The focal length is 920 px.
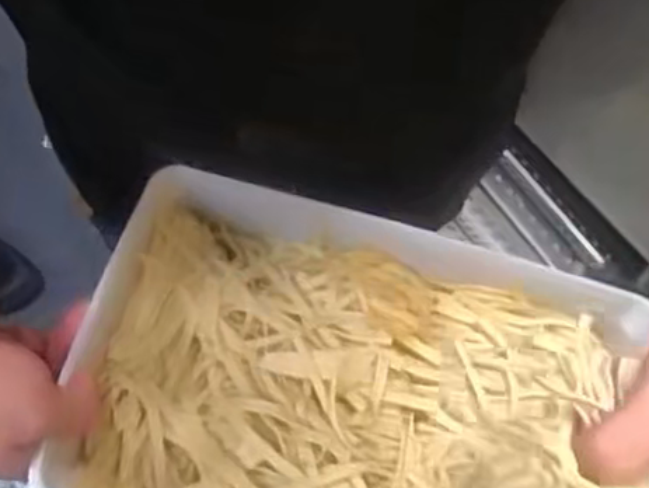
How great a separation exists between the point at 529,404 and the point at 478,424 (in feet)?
0.10

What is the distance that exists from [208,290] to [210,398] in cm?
6.0

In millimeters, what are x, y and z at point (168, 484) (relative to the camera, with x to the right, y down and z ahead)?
(-88, 133, 525)

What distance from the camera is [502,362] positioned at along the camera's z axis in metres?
0.52

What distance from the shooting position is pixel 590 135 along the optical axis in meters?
1.47

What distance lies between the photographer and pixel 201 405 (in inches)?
20.59

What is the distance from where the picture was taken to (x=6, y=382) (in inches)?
16.76

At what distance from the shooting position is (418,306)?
0.55 meters

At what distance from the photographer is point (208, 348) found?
0.53 metres

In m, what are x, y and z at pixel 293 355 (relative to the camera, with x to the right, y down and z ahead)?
(-0.018, 0.060, 0.515)

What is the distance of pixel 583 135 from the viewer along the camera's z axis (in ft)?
4.82

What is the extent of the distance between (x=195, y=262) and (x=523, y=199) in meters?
1.06

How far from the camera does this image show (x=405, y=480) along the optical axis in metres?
0.49

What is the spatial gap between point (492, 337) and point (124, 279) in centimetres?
21.0

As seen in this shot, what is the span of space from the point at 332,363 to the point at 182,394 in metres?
0.09

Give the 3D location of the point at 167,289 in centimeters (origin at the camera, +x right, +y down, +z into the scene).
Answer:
(-9.1, 2.6, 53.0)

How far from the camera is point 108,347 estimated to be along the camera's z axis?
51.4cm
